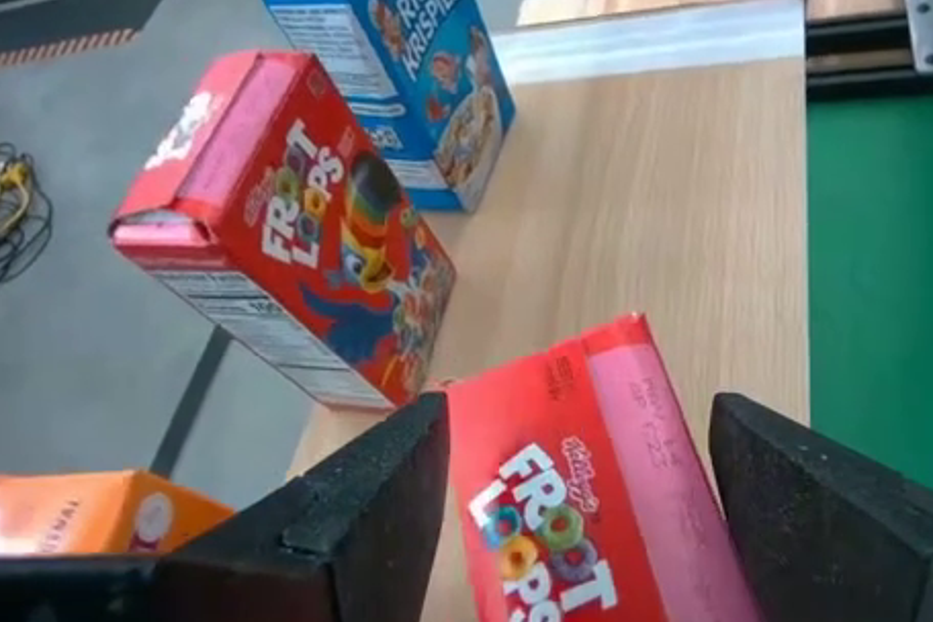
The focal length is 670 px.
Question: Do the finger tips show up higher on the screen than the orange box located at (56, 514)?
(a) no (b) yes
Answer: (b)

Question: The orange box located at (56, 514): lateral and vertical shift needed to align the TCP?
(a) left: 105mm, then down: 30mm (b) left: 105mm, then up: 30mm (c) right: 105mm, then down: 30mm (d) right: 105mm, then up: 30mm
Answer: (a)

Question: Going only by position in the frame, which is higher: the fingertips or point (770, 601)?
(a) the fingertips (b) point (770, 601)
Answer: (a)

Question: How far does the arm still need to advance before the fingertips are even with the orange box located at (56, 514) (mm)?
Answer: 14mm

